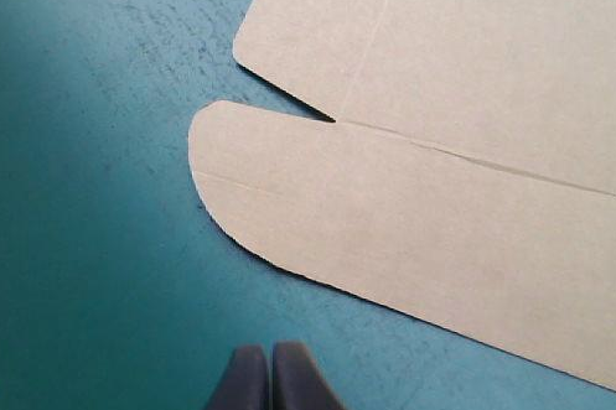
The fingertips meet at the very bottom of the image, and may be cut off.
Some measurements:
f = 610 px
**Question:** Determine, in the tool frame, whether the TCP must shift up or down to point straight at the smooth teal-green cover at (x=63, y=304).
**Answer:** down

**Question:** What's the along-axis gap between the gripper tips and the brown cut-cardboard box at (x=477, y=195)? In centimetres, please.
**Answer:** 22.6

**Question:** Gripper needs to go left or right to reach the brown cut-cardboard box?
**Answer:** right

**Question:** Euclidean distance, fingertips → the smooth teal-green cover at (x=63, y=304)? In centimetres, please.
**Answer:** 29.7

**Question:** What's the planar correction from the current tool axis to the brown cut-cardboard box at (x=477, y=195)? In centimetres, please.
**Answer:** right by 12.1 / down by 3.2

